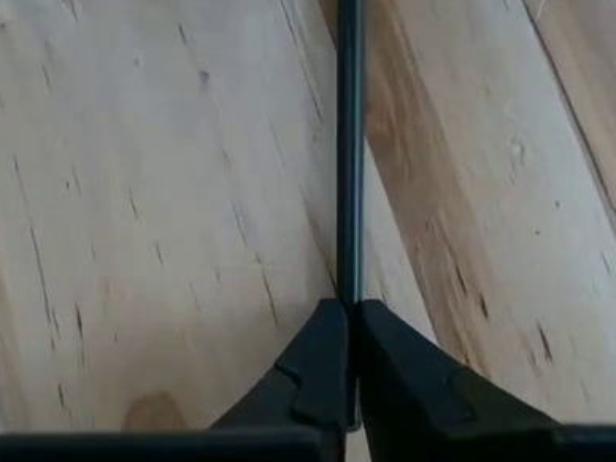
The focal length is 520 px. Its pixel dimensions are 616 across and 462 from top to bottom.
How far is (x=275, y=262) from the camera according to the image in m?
0.080

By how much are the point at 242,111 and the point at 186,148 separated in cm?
1.0

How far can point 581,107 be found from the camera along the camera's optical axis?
0.083 meters

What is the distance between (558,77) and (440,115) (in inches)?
0.82

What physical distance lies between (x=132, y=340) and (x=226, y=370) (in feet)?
0.050

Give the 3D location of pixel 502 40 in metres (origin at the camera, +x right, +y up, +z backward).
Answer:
(0.031, 0.031, -0.082)

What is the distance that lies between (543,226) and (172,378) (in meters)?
0.064

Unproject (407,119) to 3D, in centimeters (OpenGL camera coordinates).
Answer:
(1.6, 1.8, -8.2)

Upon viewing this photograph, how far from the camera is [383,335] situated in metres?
0.069

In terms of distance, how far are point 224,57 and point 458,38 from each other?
1.47 inches

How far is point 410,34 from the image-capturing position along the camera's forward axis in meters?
0.082

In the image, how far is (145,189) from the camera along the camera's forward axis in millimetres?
79

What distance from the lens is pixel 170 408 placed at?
0.079 meters

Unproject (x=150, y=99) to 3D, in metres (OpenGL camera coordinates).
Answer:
(-0.025, 0.020, -0.079)

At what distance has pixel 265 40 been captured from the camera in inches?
3.16

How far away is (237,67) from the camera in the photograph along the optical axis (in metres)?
0.080

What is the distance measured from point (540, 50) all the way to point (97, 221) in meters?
0.076

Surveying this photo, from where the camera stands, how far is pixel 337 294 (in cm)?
7.9
